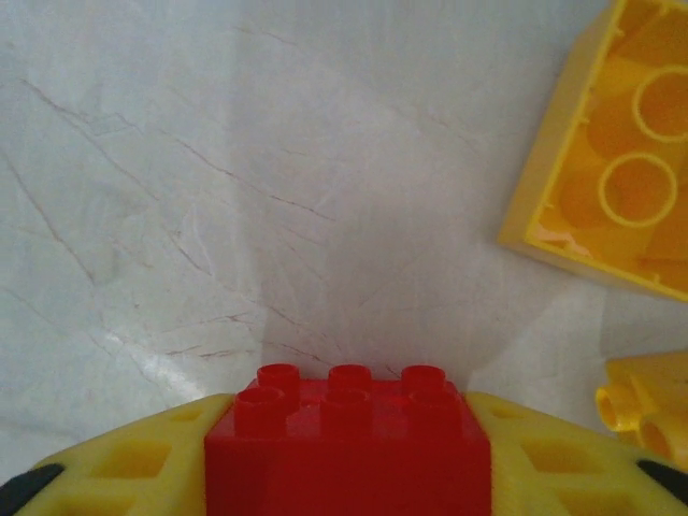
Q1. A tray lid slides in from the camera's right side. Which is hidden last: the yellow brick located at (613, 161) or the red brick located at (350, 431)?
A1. the red brick

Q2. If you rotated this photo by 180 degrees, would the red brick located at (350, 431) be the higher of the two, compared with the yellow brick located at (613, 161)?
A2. yes

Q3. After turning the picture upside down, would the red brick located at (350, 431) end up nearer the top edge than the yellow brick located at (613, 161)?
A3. yes

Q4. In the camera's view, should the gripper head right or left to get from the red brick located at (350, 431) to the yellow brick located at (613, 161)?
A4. right

